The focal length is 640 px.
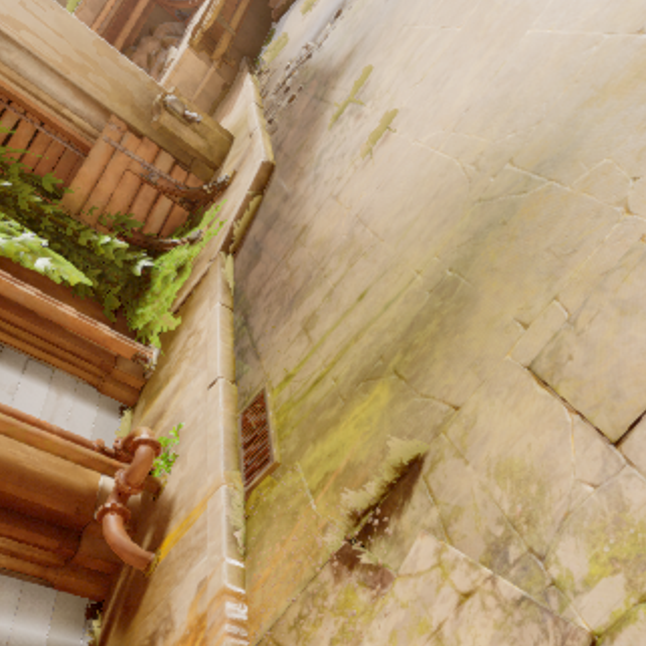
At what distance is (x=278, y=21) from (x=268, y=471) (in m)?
13.0

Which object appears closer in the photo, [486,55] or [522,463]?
[522,463]

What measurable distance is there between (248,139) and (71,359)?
4570mm

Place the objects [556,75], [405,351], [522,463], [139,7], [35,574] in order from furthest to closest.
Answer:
[139,7] > [35,574] > [556,75] > [405,351] > [522,463]

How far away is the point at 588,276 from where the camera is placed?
331 centimetres

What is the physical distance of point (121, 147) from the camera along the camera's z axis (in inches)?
431

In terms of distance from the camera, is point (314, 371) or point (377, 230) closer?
point (314, 371)

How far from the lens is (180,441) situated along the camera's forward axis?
644cm

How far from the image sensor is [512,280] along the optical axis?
383cm

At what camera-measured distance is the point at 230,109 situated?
533 inches

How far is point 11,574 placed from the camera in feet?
18.4

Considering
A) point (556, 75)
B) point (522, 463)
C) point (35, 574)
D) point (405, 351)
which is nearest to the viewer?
point (522, 463)

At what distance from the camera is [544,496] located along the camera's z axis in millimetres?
2749

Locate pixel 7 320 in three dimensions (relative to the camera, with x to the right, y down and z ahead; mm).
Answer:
(-3472, 75, 7982)

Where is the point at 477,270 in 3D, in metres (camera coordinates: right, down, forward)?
(1.02, -0.32, 4.18)

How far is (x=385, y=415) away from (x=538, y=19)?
350cm

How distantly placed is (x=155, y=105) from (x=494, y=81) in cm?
701

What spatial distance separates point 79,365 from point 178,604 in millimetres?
4259

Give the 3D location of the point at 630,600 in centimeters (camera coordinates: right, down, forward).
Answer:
(116, 104, 215)

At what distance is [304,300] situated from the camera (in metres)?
6.23

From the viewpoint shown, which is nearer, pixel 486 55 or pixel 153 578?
pixel 153 578

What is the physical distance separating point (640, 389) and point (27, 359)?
7.09m

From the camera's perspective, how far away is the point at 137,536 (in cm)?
604
